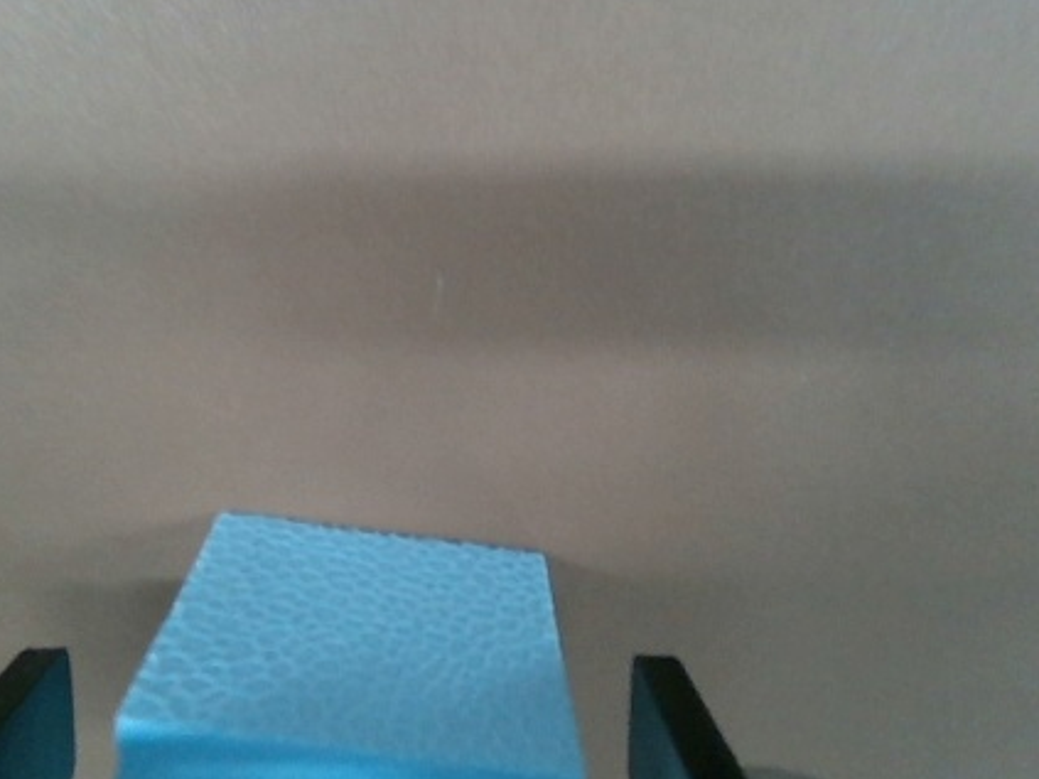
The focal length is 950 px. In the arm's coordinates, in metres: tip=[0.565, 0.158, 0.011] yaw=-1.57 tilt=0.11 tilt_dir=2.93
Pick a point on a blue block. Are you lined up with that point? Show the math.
Blue block: pixel (342, 708)
Where the gripper would land: (361, 676)
Error right in the picture ≈ 0.000 m
Error up in the picture ≈ 0.016 m, after correcting for the viewing angle (in raw pixels, the point is below the landing spot)
Picture right, in the arm's axes = (cos(yaw), sin(yaw)) = (cos(-1.57), sin(-1.57)) = (0.001, -1.000)
Picture up, in the arm's axes = (-sin(yaw), cos(yaw)) = (1.000, 0.001)
Move = error right × picture right + error up × picture up = 0.000 × (0.001, -1.000) + 0.016 × (1.000, 0.001) = (0.016, 0.000) m
Target = tip + move = (0.565, 0.158) + (0.016, 0.000) = (0.581, 0.158) m
Length of the move = √(0.016² + 0.000²) = 0.016 m
Lined up (within 0.02 m)? 0.016 < 0.02, so yes
